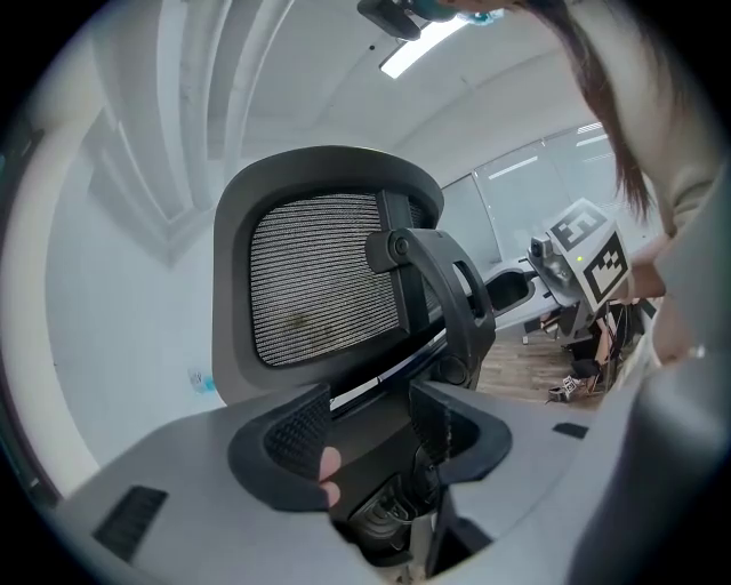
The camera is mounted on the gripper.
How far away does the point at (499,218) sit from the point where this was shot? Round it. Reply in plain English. I'd say 1.9 meters.
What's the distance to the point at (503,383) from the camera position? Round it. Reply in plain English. The camera is 1.2 meters from the point at (503,383).
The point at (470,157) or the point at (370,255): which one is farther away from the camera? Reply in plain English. Probably the point at (470,157).
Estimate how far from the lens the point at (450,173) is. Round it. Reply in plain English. Depth: 2.0 meters.
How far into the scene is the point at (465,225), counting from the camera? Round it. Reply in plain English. Roughly 2.2 meters from the viewpoint.
